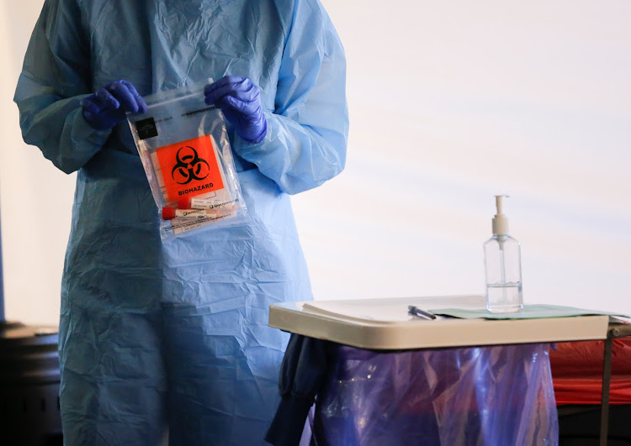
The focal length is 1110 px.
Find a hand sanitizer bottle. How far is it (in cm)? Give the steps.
Location: (502, 266)
Endpoints: (499, 195), (505, 312)
Size in the image = √((505 - 499)² + (312 - 195)²) = 117 px
Real size ≈ 18.5 cm
Distance = focal length · real size / size in the image = 1110 · 18.5 / 117 = 175.5 cm
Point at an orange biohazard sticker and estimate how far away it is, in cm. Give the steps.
Location: (189, 168)
Endpoints: (161, 170), (219, 166)
Size in the image = √((219 - 161)² + (170 - 166)²) = 58 px
Real size ≈ 10.5 cm
Distance = focal length · real size / size in the image = 1110 · 10.5 / 58 = 200.9 cm
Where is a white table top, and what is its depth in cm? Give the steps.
Location: (418, 330)
Endpoints: (269, 317), (605, 330)
Size in the image = √((605 - 269)² + (330 - 317)²) = 336 px
Real size ≈ 49.1 cm
Distance = focal length · real size / size in the image = 1110 · 49.1 / 336 = 162.2 cm
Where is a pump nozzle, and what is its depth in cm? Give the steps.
Location: (500, 217)
Endpoints: (500, 195), (500, 234)
Size in the image = 234 - 195 = 39 px
Real size ≈ 6.2 cm
Distance = focal length · real size / size in the image = 1110 · 6.2 / 39 = 176.5 cm
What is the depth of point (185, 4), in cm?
208.9
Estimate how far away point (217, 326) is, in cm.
199.4
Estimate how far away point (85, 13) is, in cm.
210.0
